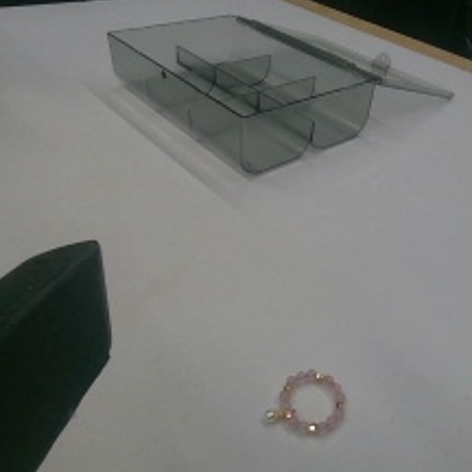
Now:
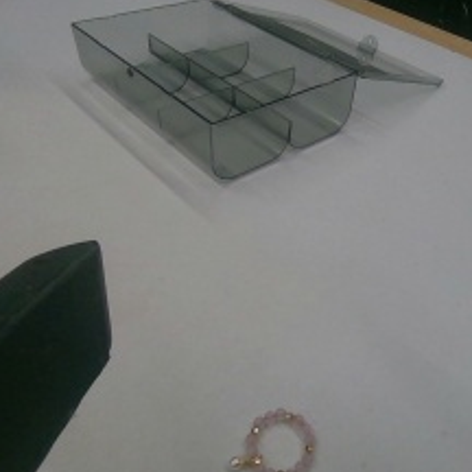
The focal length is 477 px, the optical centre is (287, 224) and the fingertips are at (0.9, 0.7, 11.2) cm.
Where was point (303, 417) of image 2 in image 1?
[332, 378]
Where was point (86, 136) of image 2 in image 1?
[119, 135]
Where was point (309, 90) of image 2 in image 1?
[330, 93]
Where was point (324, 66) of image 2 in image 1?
[343, 74]
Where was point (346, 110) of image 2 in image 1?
[363, 116]
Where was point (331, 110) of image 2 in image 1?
[349, 115]
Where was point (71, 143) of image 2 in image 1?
[104, 140]
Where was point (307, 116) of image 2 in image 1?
[327, 120]
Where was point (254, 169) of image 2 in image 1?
[278, 165]
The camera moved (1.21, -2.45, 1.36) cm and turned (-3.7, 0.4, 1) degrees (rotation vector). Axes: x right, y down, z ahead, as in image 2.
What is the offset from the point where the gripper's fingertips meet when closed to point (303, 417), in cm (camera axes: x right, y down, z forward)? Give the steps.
In image 1: (332, 378)
Lens distortion: small
Without the rotation = (332, 378) rotated by (3.7, -0.4, -1) degrees = (330, 344)
Parallax in y = 344 - 417 = -73 px
Pixels from centre = 344 - 224 = 120 px
Depth = (focal length · move down - pixels from centre · move ahead) / parallax = (477 · (-2.45) - 120 · 1.36) / (-73) = (-1168.65 - 163.2) / (-73) = -1331.85 / (-73) = 18.2 cm
Right of the camera = (x - centre x) · depth / focal length = (303 - 287) · 18.2 / 477 = 0.6 cm
Down from the camera = (y - centre y) · depth / focal length = (417 - 224) · 18.2 / 477 = 7.4 cm
Offset = (right, down, depth) - fingertips = (0.6, 7.4, 18.2) - (0.9, 0.7, 11.2) = (-0.3, 6.7, 7.0) cm
Would closing now pinch that exact spot? no
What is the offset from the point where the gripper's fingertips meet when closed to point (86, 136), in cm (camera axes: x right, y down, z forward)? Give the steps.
In image 1: (119, 135)
Lens distortion: small
Without the rotation = (119, 135) rotated by (3.7, -0.4, -1) degrees = (111, 105)
Parallax in y = 105 - 136 = -31 px
Pixels from centre = 105 - 224 = -119 px
Depth = (focal length · move down - pixels from centre · move ahead) / parallax = (477 · (-2.45) - (-119) · 1.36) / (-31) = (-1168.65 - (-161.84)) / (-31) = -1006.81 / (-31) = 32.5 cm
Right of the camera ≈ -13.9 cm
Down from the camera ≈ -6.1 cm
Offset = (right, down, depth) - fingertips = (-13.9, -6.1, 32.5) - (0.9, 0.7, 11.2) = (-14.8, -6.8, 21.3) cm
Would closing now pinch that exact spot? no
